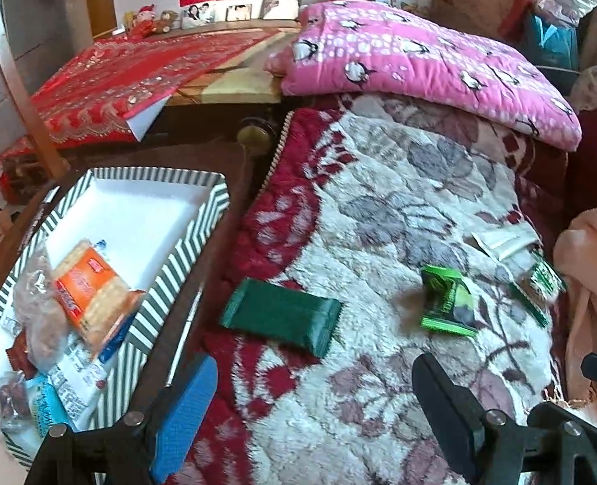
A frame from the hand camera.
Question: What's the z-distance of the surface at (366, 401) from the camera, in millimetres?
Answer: 189 millimetres, roughly.

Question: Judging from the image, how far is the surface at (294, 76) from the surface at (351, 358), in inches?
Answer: Estimated: 17.5 inches.

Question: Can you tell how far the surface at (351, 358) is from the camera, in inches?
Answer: Approximately 8.4 inches.

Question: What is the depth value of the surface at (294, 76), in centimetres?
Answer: 44.8 centimetres.

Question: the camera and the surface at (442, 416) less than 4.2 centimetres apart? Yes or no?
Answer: No

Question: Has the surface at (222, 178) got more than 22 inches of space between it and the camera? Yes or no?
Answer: No

